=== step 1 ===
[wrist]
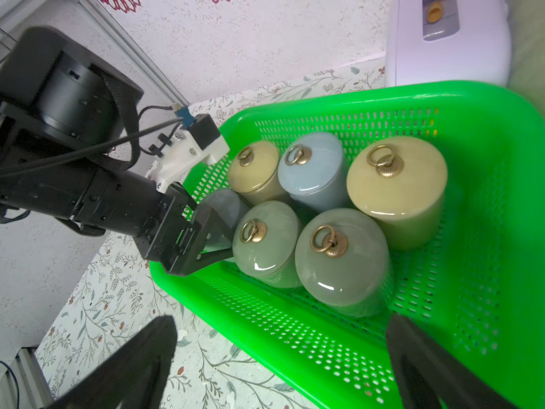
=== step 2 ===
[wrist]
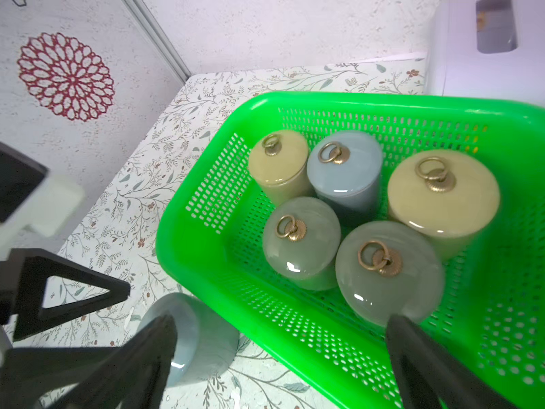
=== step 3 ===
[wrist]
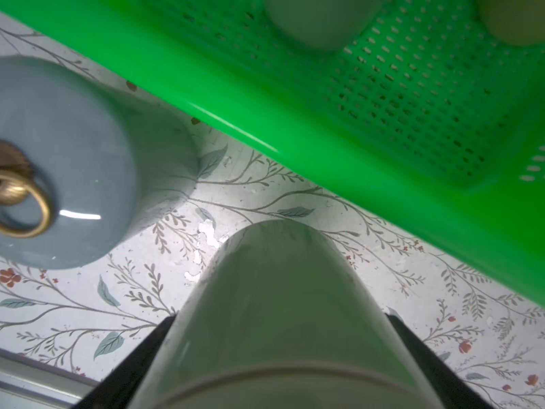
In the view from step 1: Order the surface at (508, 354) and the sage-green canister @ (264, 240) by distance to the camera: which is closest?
The surface at (508, 354)
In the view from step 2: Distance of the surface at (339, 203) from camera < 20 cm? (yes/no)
No
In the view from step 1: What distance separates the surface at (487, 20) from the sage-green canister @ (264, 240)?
~29.8 cm
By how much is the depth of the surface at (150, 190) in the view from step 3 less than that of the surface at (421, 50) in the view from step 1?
12.9 cm
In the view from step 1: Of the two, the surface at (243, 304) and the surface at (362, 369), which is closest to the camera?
The surface at (362, 369)
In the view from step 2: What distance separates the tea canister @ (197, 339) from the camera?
~22.6 cm
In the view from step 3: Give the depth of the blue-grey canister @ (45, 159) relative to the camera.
~8.7 cm
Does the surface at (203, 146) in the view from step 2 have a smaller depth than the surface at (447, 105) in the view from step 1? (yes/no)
No
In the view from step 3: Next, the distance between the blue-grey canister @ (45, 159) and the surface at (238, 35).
~13.3 cm
